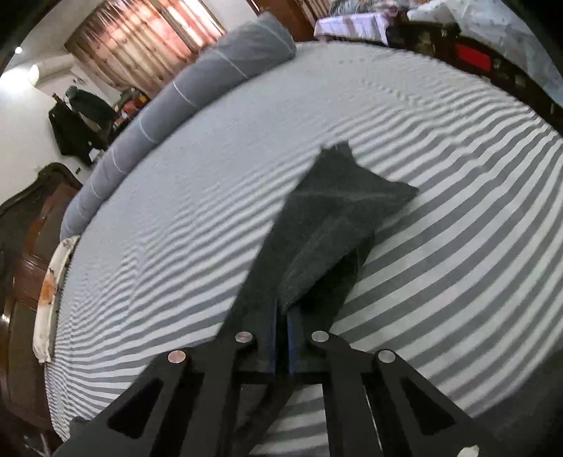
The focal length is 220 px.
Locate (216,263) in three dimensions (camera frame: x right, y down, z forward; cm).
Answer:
(-6.0, 2.5, 20.1)

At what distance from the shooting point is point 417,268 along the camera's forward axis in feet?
0.39

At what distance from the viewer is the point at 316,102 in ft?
0.95

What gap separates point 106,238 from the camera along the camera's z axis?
442 mm

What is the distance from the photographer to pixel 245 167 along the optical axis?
0.875ft

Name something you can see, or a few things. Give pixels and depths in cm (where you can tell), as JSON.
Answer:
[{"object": "bed", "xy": [457, 267], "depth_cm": 10.5}, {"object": "pant legs", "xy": [327, 225], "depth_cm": 14.2}, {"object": "dark wooden headboard", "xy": [21, 246]}]

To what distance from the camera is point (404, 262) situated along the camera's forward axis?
0.13 metres

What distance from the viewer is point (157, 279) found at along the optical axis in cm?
23.4

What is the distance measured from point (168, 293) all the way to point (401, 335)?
0.22 meters

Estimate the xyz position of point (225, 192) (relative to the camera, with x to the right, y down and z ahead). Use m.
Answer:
(-0.068, -0.056, 0.258)

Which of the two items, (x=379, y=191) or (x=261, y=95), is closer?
(x=379, y=191)

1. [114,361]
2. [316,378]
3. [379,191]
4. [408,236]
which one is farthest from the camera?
[114,361]

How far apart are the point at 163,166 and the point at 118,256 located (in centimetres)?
24.8

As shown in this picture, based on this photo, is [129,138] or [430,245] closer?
[430,245]

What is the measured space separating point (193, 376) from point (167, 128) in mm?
825

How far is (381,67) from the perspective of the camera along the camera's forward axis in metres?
0.30

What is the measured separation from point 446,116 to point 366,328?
9.81 inches

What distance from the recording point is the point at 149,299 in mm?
223
